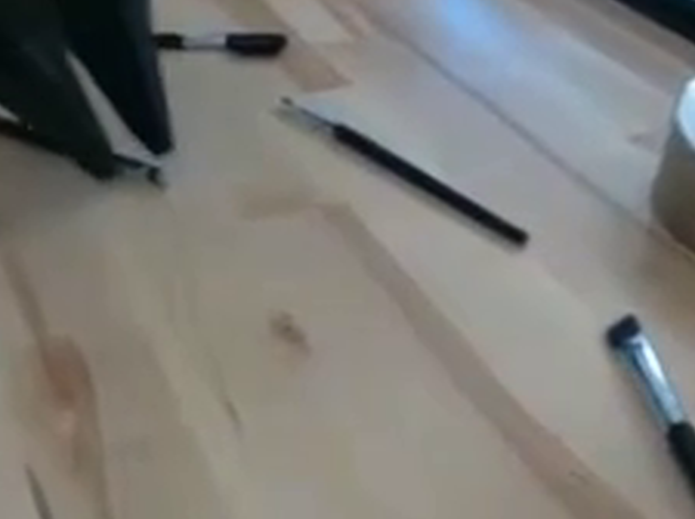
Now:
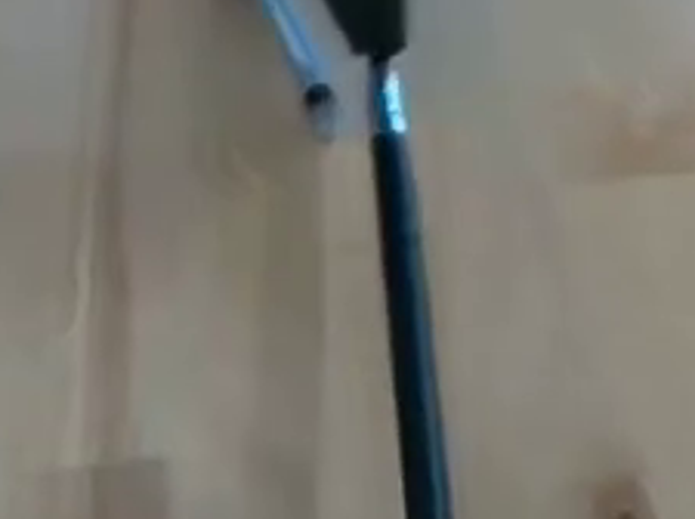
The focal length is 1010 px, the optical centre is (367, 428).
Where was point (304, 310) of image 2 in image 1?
[125, 275]
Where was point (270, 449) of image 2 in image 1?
[125, 324]
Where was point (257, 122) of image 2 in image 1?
[75, 208]
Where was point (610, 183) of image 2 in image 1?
[261, 213]
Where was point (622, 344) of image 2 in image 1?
[279, 268]
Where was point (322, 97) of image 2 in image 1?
[108, 194]
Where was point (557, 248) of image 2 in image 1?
[242, 239]
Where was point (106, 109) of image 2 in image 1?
out of view
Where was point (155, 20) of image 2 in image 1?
out of view
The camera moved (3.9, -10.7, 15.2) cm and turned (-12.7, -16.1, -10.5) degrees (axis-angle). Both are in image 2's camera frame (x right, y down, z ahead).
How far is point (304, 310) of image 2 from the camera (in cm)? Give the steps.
In image 1: (125, 275)
Lens distortion: small
With the camera's turn undone = (125, 275) rotated by (12.7, 16.1, 10.5) degrees = (461, 23)
Shift in y = 23 - 310 = -287 px
Pixels from centre = 23 - 428 = -405 px
Depth = (focal length · move down - pixels from centre · move ahead) / shift = (1010 · (-10.7) - (-405) · 15.2) / (-287) = (-10807 - (-6156)) / (-287) = -4651 / (-287) = 16.2 cm
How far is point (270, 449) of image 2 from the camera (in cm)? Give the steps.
In image 1: (125, 324)
Lens distortion: small
With the camera's turn undone = (125, 324) rotated by (12.7, 16.1, 10.5) degrees = (453, 76)
Shift in y = 76 - 449 = -373 px
Pixels from centre = 76 - 428 = -352 px
Depth = (focal length · move down - pixels from centre · move ahead) / shift = (1010 · (-10.7) - (-352) · 15.2) / (-373) = (-10807 - (-5350.4)) / (-373) = -5456.6 / (-373) = 14.6 cm
